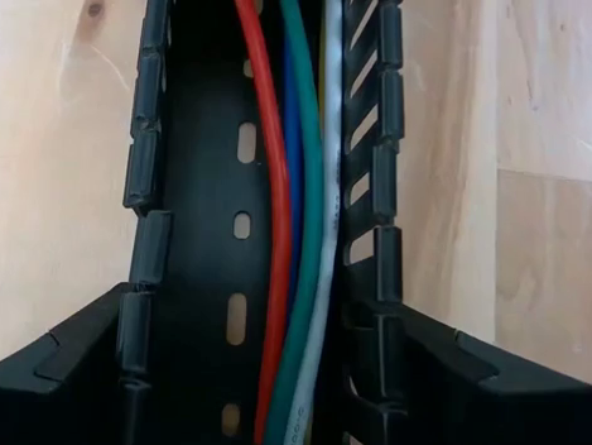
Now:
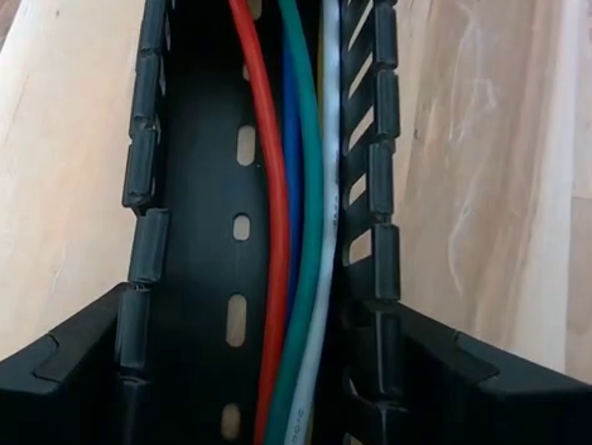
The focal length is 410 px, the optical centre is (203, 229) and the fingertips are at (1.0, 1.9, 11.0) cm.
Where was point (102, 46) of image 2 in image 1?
[34, 44]
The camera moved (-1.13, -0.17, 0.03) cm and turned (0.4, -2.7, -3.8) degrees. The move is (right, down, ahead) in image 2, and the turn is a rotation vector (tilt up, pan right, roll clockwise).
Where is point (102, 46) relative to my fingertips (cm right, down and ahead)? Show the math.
Match in image 1: (34, 44)
Lens distortion: small
Corrected for the turn = (34, 44) rotated by (-0.4, 2.7, 3.8) degrees = (69, 41)
Disparity in x = 69 - 102 = -33 px
Pixels from centre = 69 - 203 = -134 px
Depth = (focal length * move right - pixels from centre * move ahead) / disparity = (410 * (-1.13) - (-134) * 0.03) / (-33) = (-463.3 - (-4.02)) / (-33) = -459.28 / (-33) = 13.9 cm
Right of the camera = (x - centre x) * depth / focal length = (102 - 203) * 13.9 / 410 = -3.4 cm
Down from the camera = (y - centre y) * depth / focal length = (46 - 229) * 13.9 / 410 = -6.2 cm
From the fingertips = (right, down, depth) - fingertips = (-3.4, -6.2, 13.9) - (1.0, 1.9, 11.0) = (-4.4, -8.1, 2.9) cm
Between the fingers? no
